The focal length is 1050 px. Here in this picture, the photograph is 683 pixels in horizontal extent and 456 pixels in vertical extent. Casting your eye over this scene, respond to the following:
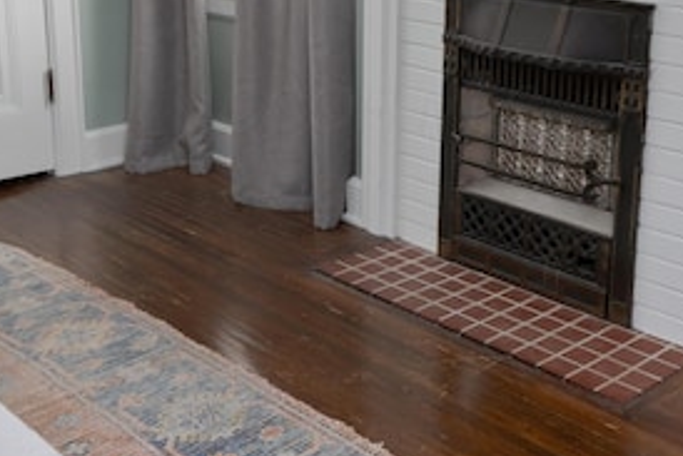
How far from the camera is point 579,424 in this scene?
7.43 feet

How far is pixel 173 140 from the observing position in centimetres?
405

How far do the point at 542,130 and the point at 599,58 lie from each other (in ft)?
1.00

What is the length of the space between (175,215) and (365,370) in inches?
49.5

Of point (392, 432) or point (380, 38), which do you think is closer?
point (392, 432)

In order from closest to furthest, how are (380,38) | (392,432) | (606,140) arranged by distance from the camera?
1. (392,432)
2. (606,140)
3. (380,38)

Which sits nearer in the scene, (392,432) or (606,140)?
(392,432)

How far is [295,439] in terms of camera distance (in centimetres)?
219

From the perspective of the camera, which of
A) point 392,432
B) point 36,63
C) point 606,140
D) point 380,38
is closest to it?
point 392,432

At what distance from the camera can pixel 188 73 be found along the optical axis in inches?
156

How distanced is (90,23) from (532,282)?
1.99m

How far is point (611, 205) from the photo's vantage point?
2684 millimetres

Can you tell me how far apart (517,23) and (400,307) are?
32.1 inches

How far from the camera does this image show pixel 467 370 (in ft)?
8.17

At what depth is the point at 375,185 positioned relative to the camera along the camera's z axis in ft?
10.8

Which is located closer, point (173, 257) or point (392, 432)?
point (392, 432)

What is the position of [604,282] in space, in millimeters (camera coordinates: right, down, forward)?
(676, 138, 2711)

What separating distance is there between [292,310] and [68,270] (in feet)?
2.33

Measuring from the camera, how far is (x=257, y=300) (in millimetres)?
2865

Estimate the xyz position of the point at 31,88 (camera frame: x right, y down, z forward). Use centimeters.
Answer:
(-112, -51, 381)

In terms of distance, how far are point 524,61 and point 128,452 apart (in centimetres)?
139

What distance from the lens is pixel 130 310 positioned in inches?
110

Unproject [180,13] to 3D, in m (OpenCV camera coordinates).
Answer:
(-0.60, -0.80, 3.88)
